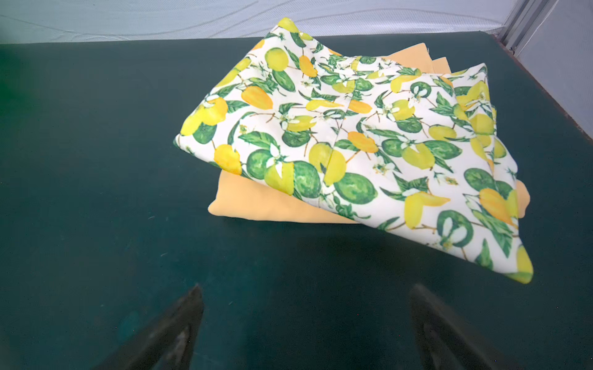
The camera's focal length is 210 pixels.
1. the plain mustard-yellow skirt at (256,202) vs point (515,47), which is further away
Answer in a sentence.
As for the plain mustard-yellow skirt at (256,202) and point (515,47), the farther away is point (515,47).
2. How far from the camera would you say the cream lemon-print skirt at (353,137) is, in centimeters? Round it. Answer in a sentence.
The distance from the camera to the cream lemon-print skirt at (353,137) is 15 centimeters.
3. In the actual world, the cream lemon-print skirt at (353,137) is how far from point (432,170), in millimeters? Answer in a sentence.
In the real scene, the cream lemon-print skirt at (353,137) and point (432,170) are separated by 56 millimeters, point to point.
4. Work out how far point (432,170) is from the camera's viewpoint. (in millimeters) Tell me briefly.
Looking through the camera, point (432,170) is about 139 millimeters away.
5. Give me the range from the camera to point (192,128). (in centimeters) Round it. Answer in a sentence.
From where the picture was taken, point (192,128) is about 15 centimeters away.
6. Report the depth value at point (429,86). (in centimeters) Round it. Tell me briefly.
In camera coordinates, point (429,86) has a depth of 19 centimeters.
